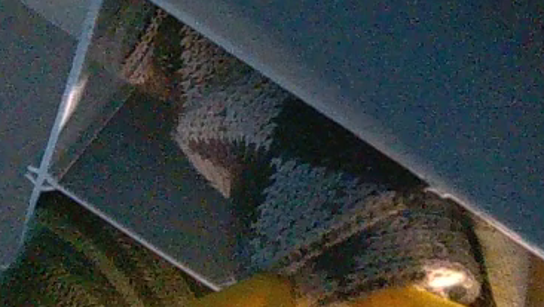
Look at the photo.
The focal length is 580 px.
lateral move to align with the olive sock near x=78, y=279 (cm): left by 4.5
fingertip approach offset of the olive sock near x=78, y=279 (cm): 1.2
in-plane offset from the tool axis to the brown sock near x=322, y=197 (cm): right by 0.0 / up by 2.2
